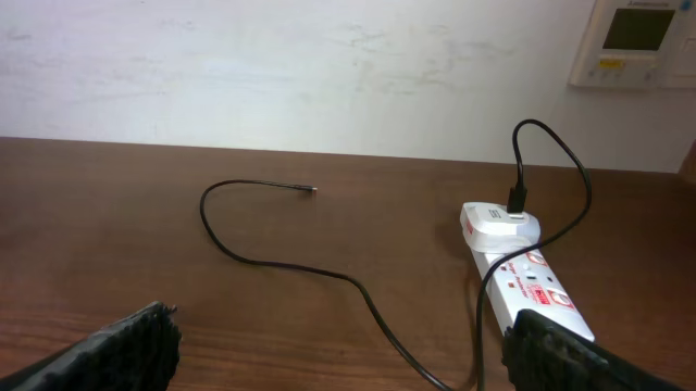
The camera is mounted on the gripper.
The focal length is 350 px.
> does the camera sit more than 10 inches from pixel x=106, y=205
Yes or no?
yes
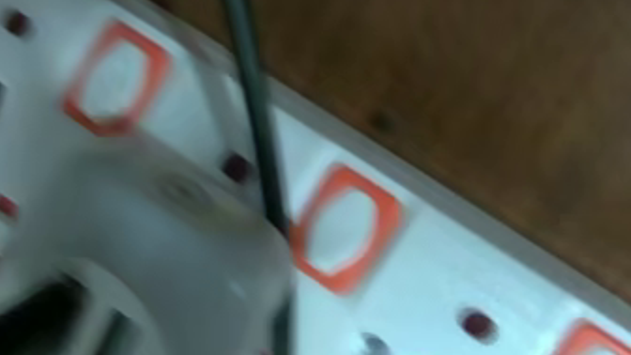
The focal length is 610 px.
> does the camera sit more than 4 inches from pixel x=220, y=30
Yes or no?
yes
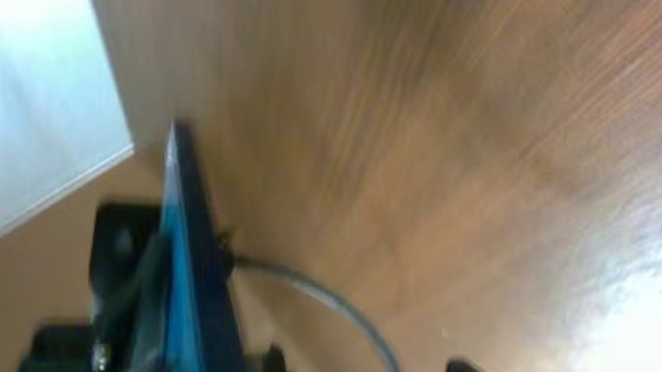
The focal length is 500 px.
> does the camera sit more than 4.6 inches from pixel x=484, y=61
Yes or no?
yes
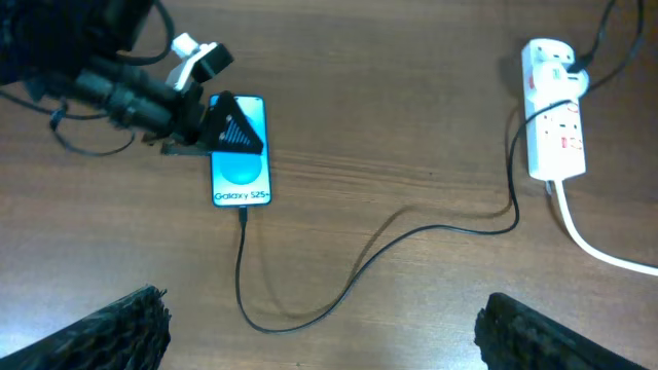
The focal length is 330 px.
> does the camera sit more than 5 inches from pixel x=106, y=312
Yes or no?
no
